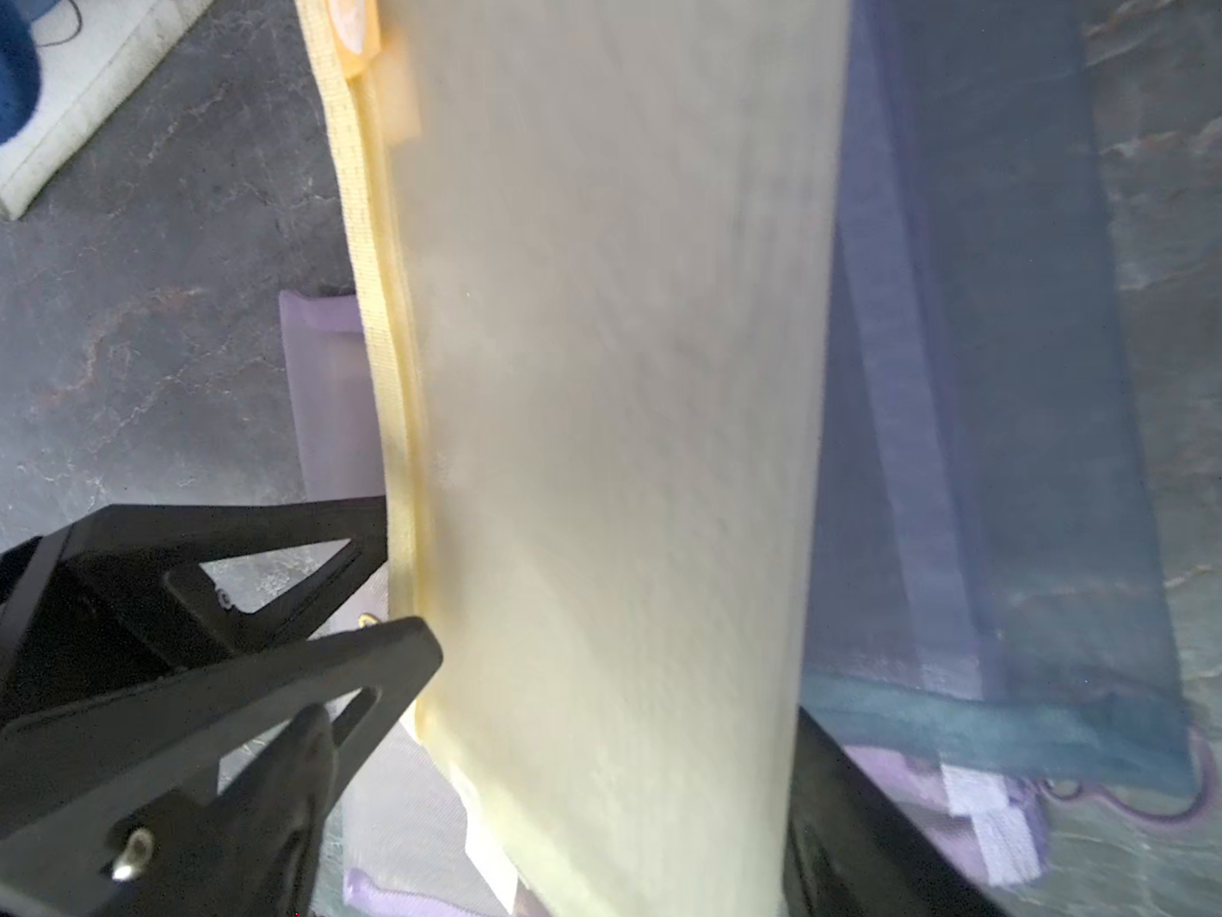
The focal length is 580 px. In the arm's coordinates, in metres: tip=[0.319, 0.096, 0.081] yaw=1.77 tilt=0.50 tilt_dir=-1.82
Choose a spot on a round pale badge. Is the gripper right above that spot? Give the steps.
Round pale badge: at (348, 9)
Spot straight below the gripper: (662, 555)
Offset right in the image ≈ -0.056 m
Offset up in the image ≈ 0.114 m
Image right, in the arm's axes = (cos(yaw), sin(yaw)) = (cos(1.77), sin(1.77)) = (-0.198, 0.980)
Image up, in the arm's axes = (-sin(yaw), cos(yaw)) = (-0.980, -0.198)
Move = offset right * image right + offset up * image up = -0.056 * (-0.198, 0.980) + 0.114 * (-0.980, -0.198) = (-0.101, -0.077) m
Target = tip + move = (0.319, 0.096) + (-0.101, -0.077) = (0.218, 0.019) m
Length of the move = sqrt((-0.101)^2 + (-0.077)^2) = 0.127 m
Lined up (within 0.02 m)? 0.127 >= 0.02, so no
